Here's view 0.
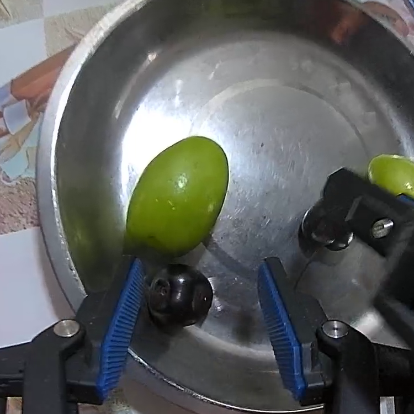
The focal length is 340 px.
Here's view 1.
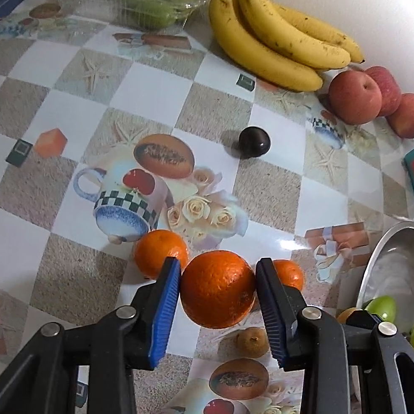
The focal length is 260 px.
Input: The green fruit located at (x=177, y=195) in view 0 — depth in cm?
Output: Roughly 13 cm.
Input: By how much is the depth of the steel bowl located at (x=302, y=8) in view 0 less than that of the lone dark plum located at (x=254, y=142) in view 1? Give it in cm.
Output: 4 cm.
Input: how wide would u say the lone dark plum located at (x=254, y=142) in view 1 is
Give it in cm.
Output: Roughly 3 cm.
